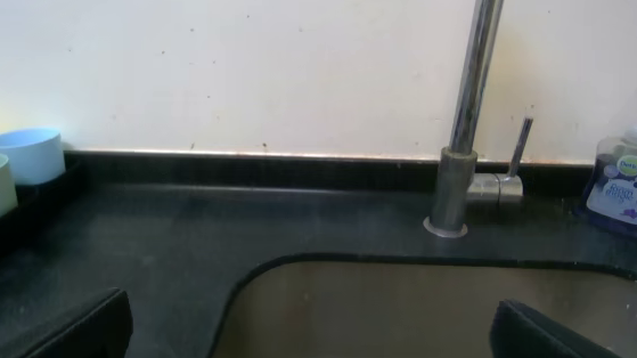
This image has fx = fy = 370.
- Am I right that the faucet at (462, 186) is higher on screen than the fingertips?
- Yes.
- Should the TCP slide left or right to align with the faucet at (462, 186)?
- The faucet at (462, 186)? right.
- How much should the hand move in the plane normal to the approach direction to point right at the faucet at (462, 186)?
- The gripper should go 14.8 centimetres right and 11.0 centimetres down.
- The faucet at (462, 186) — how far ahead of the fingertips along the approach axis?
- 27.1 centimetres more.
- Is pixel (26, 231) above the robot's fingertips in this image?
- Yes.
